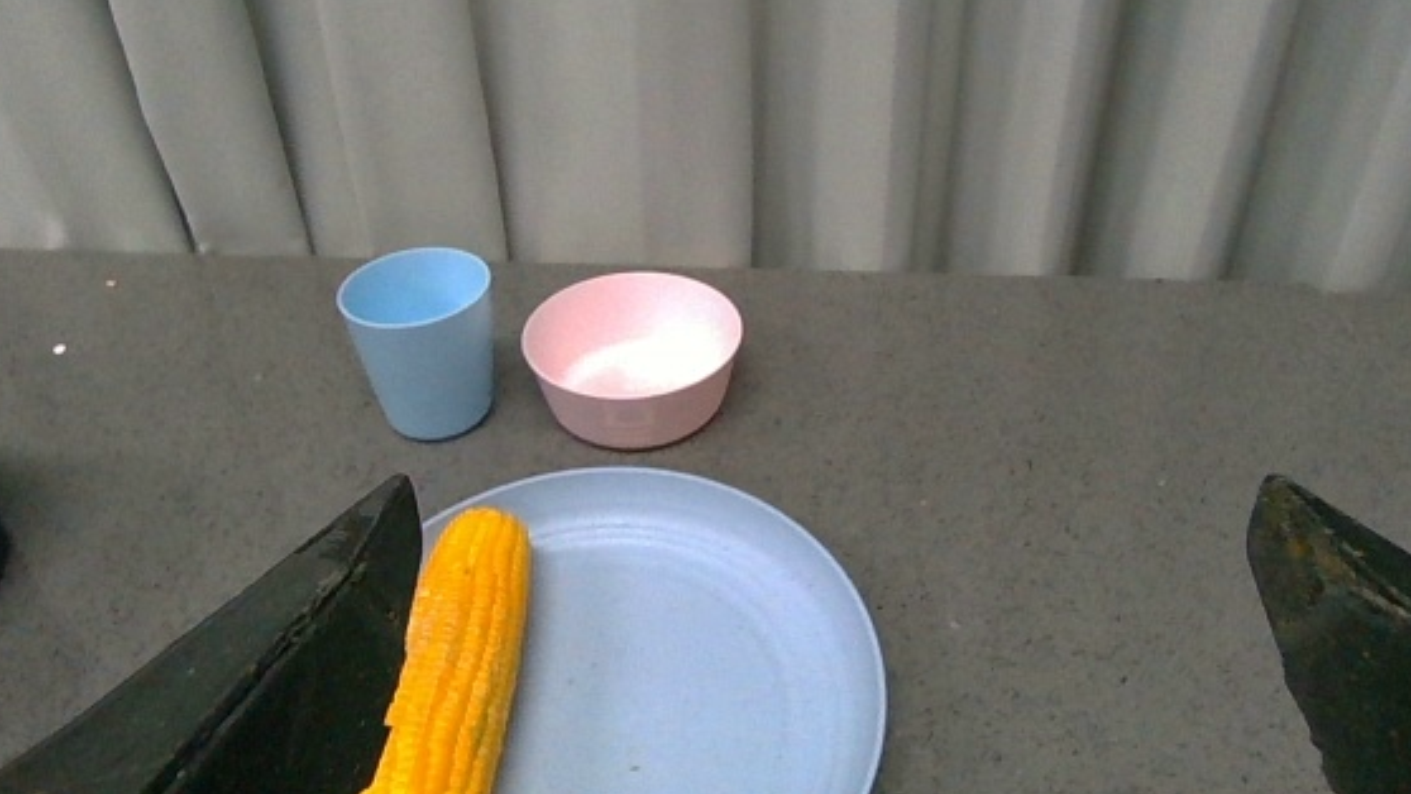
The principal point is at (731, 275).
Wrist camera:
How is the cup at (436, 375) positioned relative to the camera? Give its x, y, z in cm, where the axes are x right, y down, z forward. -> (-15.0, 5.1, 51.1)
